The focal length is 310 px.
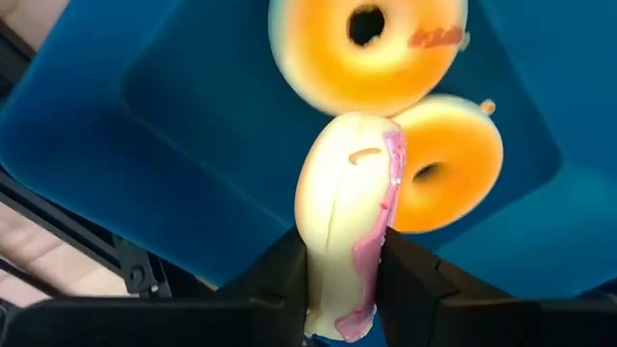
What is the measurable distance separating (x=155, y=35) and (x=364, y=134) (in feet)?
0.41

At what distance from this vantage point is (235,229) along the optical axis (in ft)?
0.63

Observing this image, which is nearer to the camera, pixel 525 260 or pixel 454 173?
pixel 454 173

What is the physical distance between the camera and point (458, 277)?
6.6 centimetres

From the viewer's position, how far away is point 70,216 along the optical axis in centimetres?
18.9

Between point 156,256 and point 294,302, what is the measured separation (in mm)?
119

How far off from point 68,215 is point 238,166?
0.11 m

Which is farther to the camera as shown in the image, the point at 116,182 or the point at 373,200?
the point at 116,182

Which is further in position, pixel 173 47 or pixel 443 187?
pixel 443 187

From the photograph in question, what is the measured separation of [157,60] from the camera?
0.16m

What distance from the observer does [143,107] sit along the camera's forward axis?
0.17 m

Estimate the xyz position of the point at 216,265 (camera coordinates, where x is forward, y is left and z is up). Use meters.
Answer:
(0.166, 0.050, -0.048)

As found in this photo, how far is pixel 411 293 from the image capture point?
0.07 metres

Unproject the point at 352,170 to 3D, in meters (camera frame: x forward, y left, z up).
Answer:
(0.083, -0.011, 0.002)

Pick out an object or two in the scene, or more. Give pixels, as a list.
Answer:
- ring [339,293]

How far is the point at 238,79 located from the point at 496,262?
203mm

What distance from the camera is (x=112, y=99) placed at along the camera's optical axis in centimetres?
16.1

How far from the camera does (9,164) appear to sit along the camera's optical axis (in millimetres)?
112
